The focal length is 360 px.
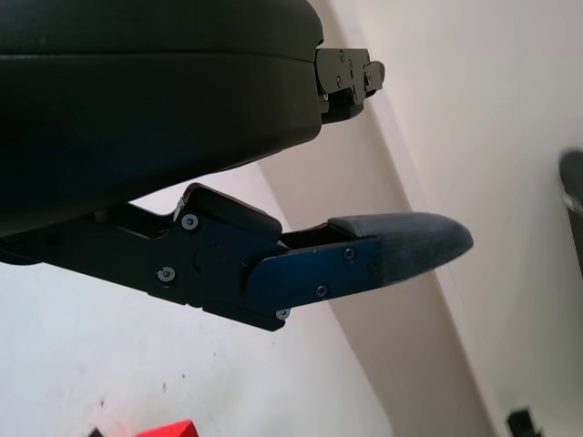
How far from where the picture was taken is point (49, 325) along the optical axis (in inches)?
6.92

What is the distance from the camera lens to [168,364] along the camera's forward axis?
0.730ft

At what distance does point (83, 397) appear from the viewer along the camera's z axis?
0.176m

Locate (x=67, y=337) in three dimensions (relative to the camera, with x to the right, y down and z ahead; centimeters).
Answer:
(-11.4, 6.1, 18.1)

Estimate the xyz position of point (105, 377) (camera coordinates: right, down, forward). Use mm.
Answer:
(-99, 85, 188)

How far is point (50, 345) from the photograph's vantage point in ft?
0.566

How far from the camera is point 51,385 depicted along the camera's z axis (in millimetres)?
167

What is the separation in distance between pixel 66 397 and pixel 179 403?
0.069 meters

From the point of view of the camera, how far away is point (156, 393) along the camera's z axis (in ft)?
0.684

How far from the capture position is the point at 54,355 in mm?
172

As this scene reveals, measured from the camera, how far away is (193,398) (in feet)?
0.753

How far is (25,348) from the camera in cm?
16.4

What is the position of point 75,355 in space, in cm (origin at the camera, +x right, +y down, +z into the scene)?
(-11.0, 7.1, 18.0)

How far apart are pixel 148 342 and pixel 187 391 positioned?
4.2 cm
